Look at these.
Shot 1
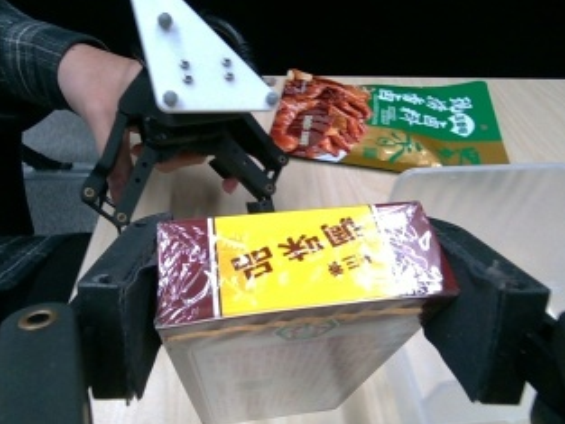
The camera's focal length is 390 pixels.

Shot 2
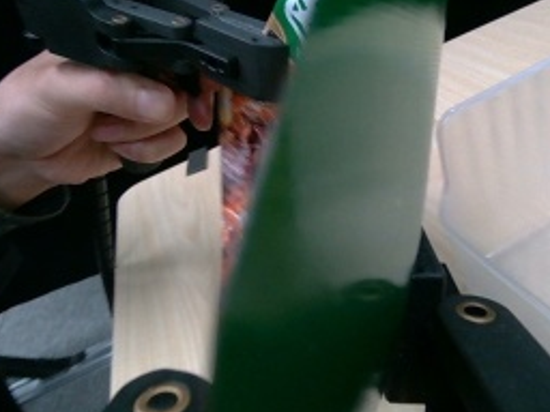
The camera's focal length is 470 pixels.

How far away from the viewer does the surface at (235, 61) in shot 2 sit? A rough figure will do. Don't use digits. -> seventeen centimetres
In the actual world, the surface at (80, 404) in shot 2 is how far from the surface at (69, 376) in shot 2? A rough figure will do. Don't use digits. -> eleven centimetres
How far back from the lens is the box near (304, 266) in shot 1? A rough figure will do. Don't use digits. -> eight centimetres
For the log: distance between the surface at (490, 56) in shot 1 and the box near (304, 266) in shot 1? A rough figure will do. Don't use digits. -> eighty centimetres
